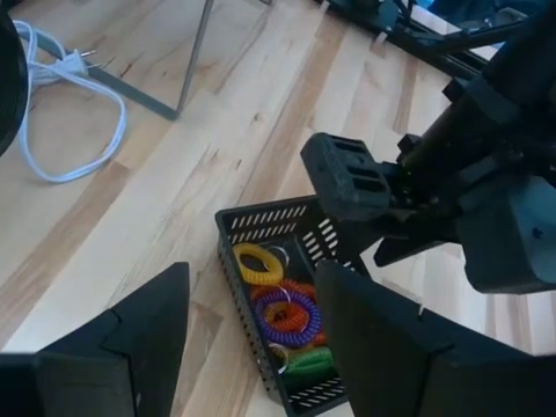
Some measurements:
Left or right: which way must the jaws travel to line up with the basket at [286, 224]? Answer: Right.
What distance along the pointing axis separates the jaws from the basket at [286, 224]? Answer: 22.2 centimetres.
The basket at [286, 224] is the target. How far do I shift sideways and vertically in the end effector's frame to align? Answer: 4.6 centimetres right, 7.2 centimetres down.
